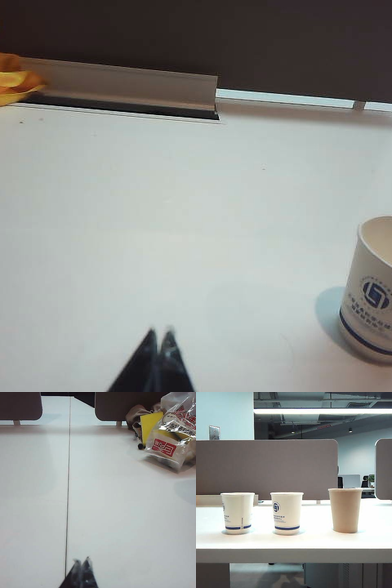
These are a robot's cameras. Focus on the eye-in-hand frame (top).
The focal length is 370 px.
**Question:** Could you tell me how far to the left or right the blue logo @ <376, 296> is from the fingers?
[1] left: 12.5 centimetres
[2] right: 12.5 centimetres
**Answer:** 2

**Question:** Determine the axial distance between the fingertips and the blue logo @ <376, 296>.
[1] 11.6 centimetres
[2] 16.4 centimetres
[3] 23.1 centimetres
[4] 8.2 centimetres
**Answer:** 1

